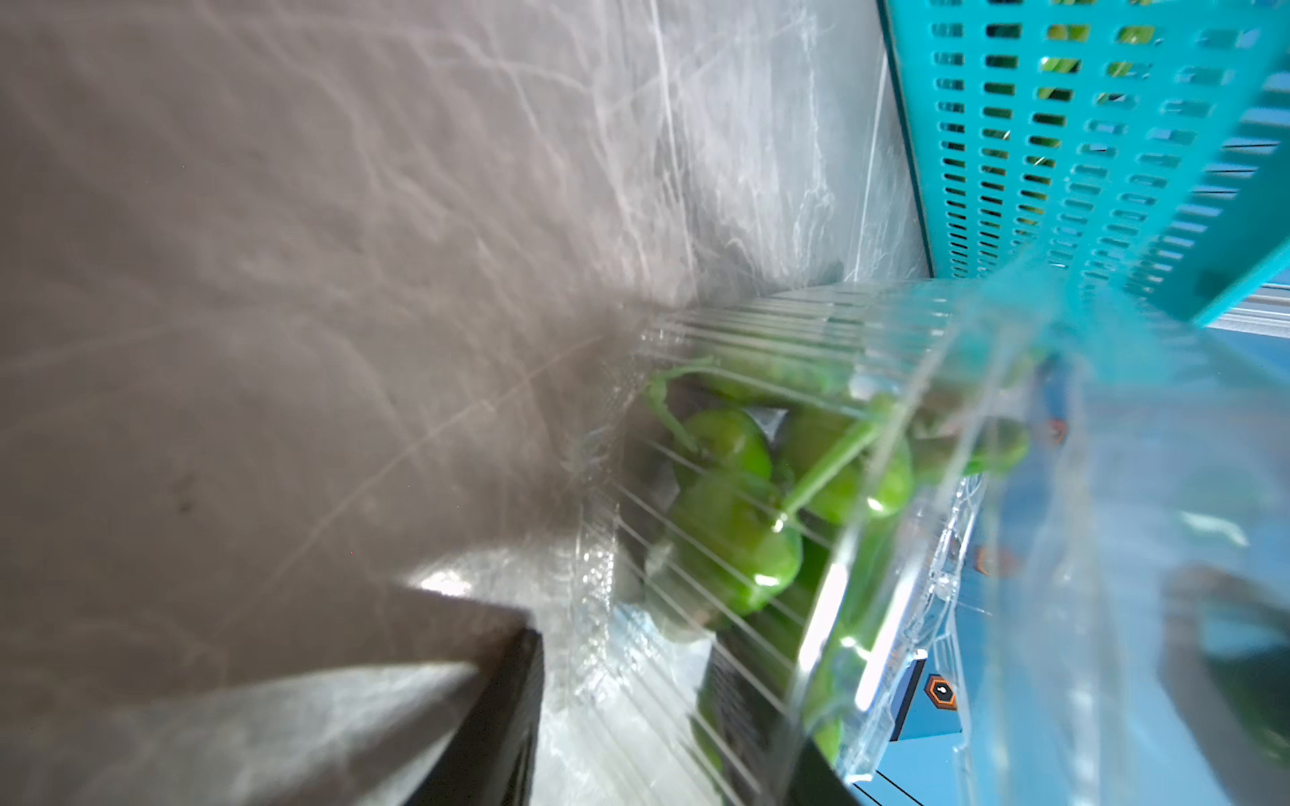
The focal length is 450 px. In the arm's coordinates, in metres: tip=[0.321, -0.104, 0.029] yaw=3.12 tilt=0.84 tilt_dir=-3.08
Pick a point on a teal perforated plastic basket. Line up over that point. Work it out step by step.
Teal perforated plastic basket: at (1099, 119)
Going straight down, the gripper lands at: (632, 651)
Offset right in the image ≈ 0.144 m
Offset up in the image ≈ 0.100 m
Image right, in the arm's axes = (cos(yaw), sin(yaw)) = (cos(3.12), sin(3.12)) = (-1.000, 0.022)
Image up, in the arm's axes = (-sin(yaw), cos(yaw)) = (-0.022, -1.000)
Move = offset right × image right + offset up × image up = 0.144 × (-1.000, 0.022) + 0.100 × (-0.022, -1.000) = (-0.146, -0.097) m
Goal = tip + move = (0.321, -0.104) + (-0.146, -0.097) = (0.175, -0.201) m
Distance to move = √((-0.146)² + (-0.097)²) = 0.175 m
Lined up before moving (within 0.02 m)? 0.175 ≥ 0.02, so no
